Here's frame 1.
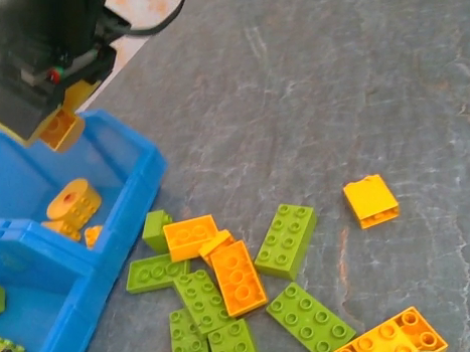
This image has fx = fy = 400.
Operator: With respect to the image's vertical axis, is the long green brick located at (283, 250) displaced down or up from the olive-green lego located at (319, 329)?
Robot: up
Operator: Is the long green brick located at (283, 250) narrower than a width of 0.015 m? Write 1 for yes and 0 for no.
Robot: 0
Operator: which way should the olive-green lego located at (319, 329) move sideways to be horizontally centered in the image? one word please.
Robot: left
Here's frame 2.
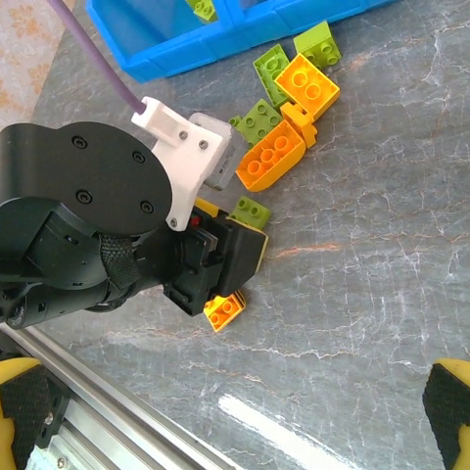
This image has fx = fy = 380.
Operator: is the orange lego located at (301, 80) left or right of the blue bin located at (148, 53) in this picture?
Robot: right
